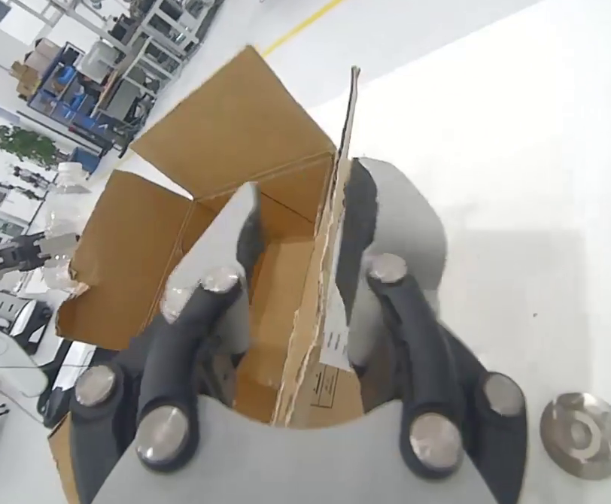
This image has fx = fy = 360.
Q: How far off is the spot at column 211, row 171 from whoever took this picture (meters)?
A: 0.457 m or so.
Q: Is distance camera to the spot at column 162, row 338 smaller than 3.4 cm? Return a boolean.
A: False
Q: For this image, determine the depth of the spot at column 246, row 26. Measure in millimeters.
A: Its depth is about 3400 mm.
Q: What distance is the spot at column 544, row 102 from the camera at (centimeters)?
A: About 35.6 cm.
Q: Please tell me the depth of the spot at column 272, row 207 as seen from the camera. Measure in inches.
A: Around 19.4 in.
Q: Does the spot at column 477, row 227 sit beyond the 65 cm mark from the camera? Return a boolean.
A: False
